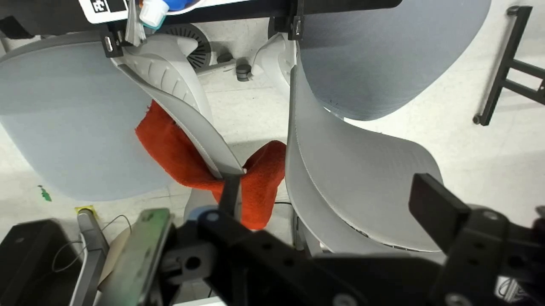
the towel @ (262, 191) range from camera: 46.7 centimetres
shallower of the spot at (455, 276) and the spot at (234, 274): the spot at (455, 276)
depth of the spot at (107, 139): 85.9 centimetres
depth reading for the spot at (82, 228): 153.0 centimetres
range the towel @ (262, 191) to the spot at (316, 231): 10.0 centimetres
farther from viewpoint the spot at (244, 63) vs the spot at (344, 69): the spot at (244, 63)
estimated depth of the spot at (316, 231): 42.5 centimetres
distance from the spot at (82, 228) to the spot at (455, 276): 177.6 centimetres
